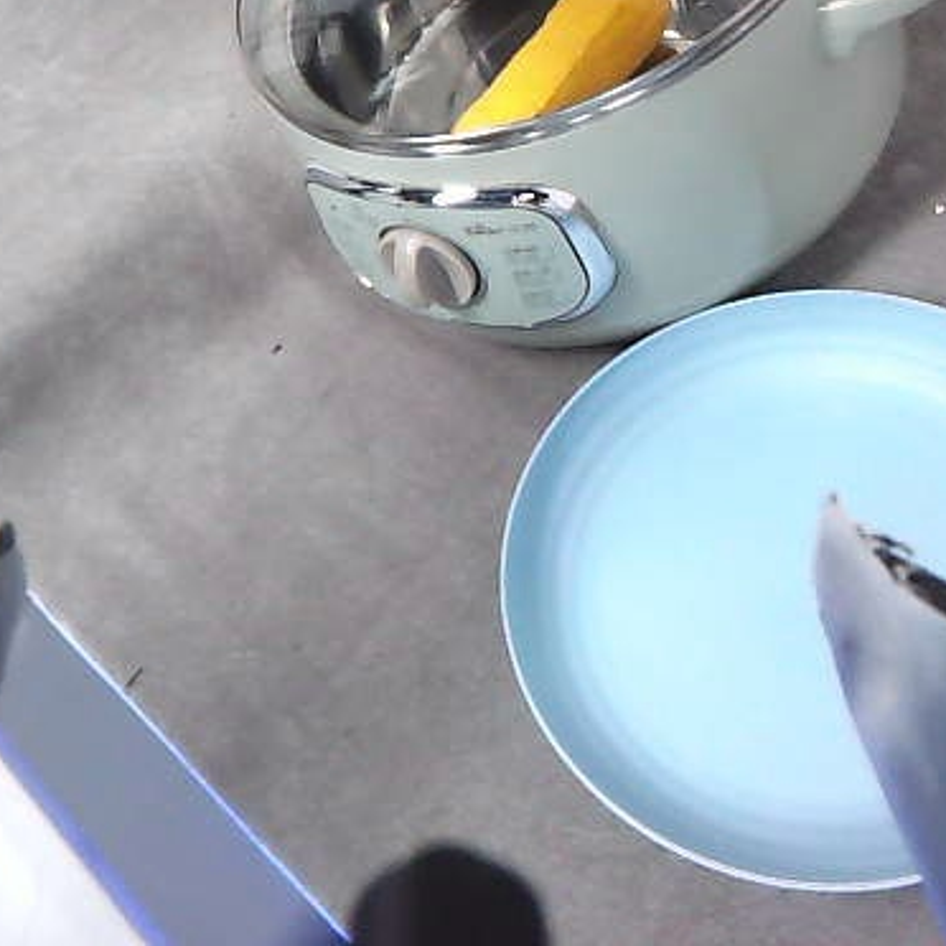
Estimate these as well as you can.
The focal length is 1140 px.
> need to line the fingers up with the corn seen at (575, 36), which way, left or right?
Right.
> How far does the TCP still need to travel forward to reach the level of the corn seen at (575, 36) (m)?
Around 0.353 metres.
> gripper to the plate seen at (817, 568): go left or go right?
Right.
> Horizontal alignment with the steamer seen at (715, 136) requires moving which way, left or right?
Right.
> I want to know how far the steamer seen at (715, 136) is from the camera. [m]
Around 0.373 metres.
